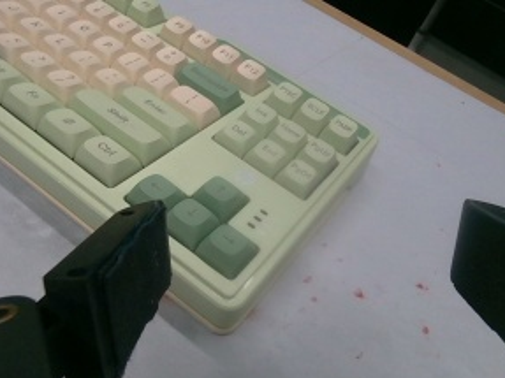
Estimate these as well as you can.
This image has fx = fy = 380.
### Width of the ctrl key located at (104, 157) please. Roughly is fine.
2 centimetres

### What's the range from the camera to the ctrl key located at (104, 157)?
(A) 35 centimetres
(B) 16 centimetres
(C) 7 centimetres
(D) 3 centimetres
(B) 16 centimetres

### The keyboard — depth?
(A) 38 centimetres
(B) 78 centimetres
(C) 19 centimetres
(C) 19 centimetres

